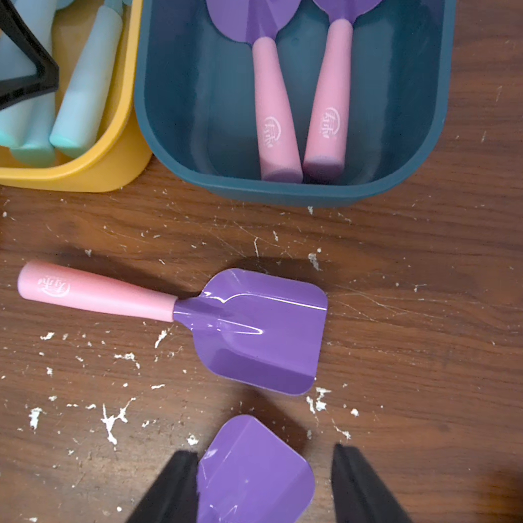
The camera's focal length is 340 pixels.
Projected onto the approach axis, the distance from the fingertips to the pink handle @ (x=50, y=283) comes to 13.7 centimetres.
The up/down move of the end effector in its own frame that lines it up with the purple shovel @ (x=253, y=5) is 14.4 centimetres up.
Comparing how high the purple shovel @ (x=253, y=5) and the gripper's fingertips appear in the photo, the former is higher.
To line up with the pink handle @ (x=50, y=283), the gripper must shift left.
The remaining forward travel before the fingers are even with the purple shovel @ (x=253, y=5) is 23.5 centimetres.
